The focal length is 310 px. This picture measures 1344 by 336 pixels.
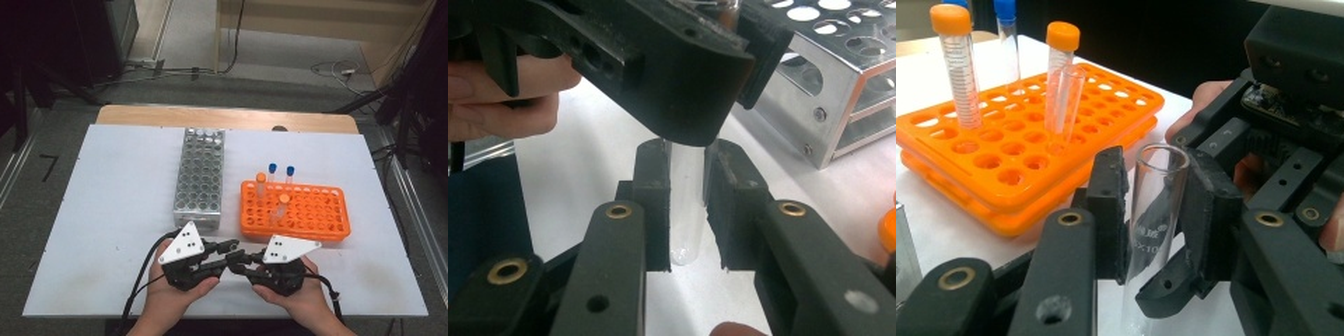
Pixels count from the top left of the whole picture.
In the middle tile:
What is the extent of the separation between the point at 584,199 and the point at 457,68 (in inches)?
4.23

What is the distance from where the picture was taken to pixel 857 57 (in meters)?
0.152

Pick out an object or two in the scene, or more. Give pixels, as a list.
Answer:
- glass tube [686, 203]

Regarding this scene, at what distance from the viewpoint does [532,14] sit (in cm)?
6.6

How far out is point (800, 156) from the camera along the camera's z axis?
0.209 metres

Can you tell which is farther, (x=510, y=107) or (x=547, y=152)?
(x=547, y=152)

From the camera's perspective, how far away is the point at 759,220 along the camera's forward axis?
77 millimetres

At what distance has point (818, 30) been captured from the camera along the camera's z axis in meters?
0.172

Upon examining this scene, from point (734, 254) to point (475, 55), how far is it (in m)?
0.128

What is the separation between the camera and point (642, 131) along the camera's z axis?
0.241 meters

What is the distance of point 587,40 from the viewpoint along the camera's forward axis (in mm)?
63

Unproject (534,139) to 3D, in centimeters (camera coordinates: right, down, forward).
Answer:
(-11.3, -2.4, 24.6)

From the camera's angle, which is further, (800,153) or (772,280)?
(800,153)

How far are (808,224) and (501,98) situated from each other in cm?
12.7

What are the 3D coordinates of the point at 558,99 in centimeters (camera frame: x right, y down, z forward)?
(-5.8, -3.5, 15.4)

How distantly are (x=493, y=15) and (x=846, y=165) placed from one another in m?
0.206

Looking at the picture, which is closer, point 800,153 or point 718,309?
point 718,309

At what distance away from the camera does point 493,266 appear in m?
0.058
